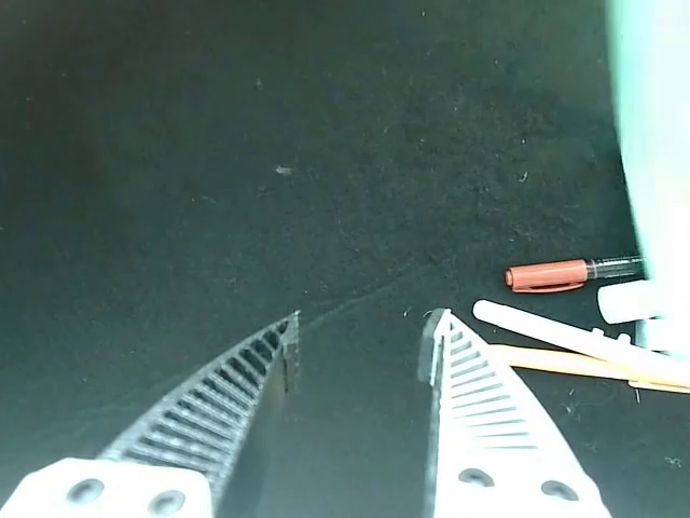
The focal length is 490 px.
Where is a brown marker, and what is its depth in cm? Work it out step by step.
Position in the image: (550, 275)
Opposite edges: (506, 282), (640, 267)
Size in the image = √((640 − 506)² + (282 − 267)²) = 135 px
True size ≈ 7.3 cm
Depth = focal length × true size / size in the image = 490 × 7.3 / 135 = 26.5 cm
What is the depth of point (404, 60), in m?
0.308
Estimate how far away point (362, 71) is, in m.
0.313
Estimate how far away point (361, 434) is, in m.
0.305
